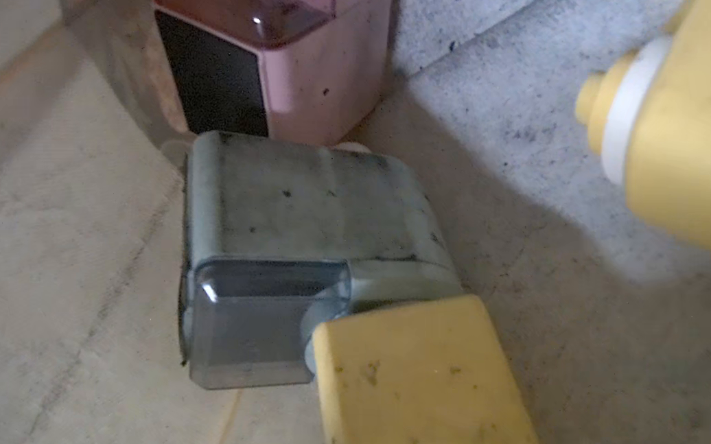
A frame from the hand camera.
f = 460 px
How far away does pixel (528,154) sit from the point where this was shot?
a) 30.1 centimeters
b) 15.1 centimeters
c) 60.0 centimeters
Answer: b
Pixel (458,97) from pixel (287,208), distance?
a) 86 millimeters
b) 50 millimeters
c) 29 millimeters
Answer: a
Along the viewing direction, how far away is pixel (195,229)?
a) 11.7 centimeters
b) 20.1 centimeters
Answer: a
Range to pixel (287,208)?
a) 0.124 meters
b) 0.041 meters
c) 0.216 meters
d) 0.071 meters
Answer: a
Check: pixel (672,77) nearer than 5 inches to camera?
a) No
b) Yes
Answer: b
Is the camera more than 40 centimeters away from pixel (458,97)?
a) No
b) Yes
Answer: a
